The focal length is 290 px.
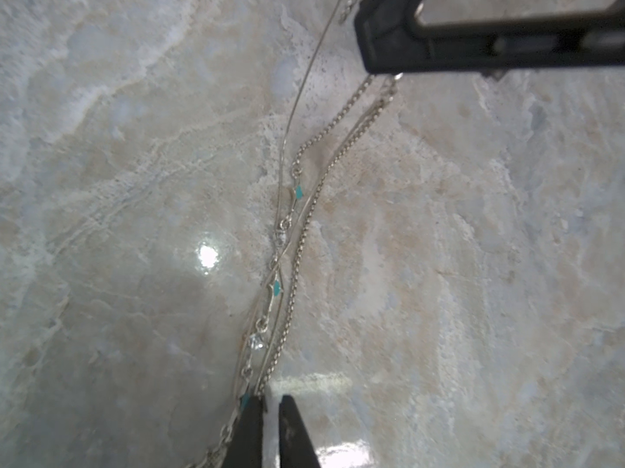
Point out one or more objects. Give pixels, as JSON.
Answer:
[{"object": "thin silver necklace", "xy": [294, 265]}]

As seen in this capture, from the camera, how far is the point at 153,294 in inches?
3.64

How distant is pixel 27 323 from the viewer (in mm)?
77

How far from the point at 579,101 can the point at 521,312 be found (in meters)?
0.139

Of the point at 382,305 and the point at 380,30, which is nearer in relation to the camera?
the point at 380,30

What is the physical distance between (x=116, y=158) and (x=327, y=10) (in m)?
0.115

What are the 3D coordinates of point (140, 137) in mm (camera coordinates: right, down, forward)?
(-62, -33, 99)

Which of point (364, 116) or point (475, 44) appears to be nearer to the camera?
point (475, 44)

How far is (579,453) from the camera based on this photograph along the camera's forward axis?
0.162 metres

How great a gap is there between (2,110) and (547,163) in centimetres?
25.5

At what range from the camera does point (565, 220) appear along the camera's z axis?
18.6 centimetres

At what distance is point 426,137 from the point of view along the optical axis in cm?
15.4

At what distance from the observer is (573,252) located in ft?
0.606

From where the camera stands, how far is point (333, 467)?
0.358ft

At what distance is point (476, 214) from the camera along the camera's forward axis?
0.160m

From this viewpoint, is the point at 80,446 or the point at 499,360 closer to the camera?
the point at 80,446

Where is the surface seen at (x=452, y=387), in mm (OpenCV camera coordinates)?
(60, 64, 137)

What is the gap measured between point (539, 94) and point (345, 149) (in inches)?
5.54
